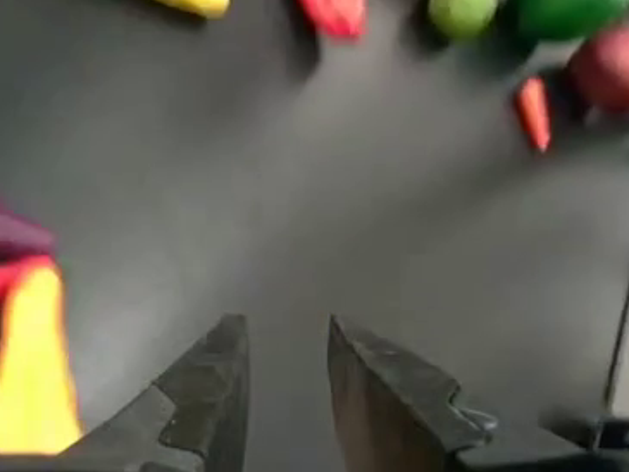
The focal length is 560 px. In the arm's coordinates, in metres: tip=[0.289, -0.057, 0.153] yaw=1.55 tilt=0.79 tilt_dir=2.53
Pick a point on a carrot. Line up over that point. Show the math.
Carrot: at (531, 95)
Where the gripper would land: (85, 372)
Error right in the picture ≈ 0.347 m
Error up in the picture ≈ 0.231 m
Picture right, in the arm's axes = (cos(yaw), sin(yaw)) = (cos(1.55), sin(1.55)) = (0.021, 1.000)
Picture up, in the arm's axes = (-sin(yaw), cos(yaw)) = (-1.000, 0.021)
Move = error right · picture right + error up · picture up = 0.347 · (0.021, 1.000) + 0.231 · (-1.000, 0.021) = (-0.224, 0.352) m
Goal = tip + move = (0.289, -0.057) + (-0.224, 0.352) = (0.065, 0.295) m
Length of the move = √((-0.224)² + 0.352²) = 0.417 m
Already lined up (within 0.02 m)? 0.417 ≥ 0.02, so no
